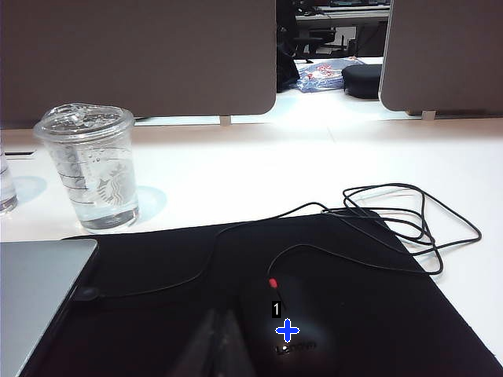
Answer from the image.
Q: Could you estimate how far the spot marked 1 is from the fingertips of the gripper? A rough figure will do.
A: About 159 mm
